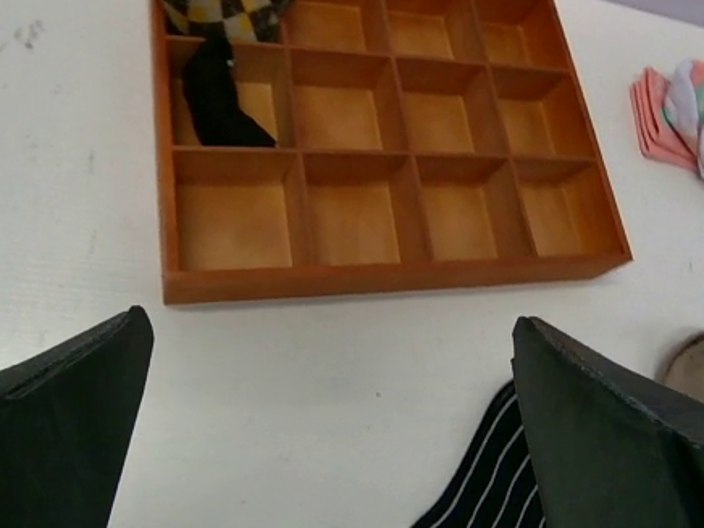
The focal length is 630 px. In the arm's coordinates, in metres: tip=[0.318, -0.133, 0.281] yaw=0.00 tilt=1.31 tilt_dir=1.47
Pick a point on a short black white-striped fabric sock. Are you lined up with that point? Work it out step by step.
Short black white-striped fabric sock: at (483, 523)
Spot straight below the gripper: (189, 448)
Gap right in the image ≈ 0.193 m
Gap up in the image ≈ -0.040 m
Image right, in the arm's axes = (cos(yaw), sin(yaw)) = (cos(0.00), sin(0.00)) = (1.000, 0.000)
Image up, in the arm's axes = (-sin(yaw), cos(yaw)) = (0.000, 1.000)
Move = gap right × image right + gap up × image up = 0.193 × (1.000, 0.000) + (-0.040) × (0.000, 1.000) = (0.193, -0.040) m
Target = tip + move = (0.318, -0.133) + (0.193, -0.040) = (0.511, -0.173) m
Length of the move = √(0.193² + (-0.040)²) = 0.197 m
Lined up (within 0.02 m)? 0.197 ≥ 0.02, so no
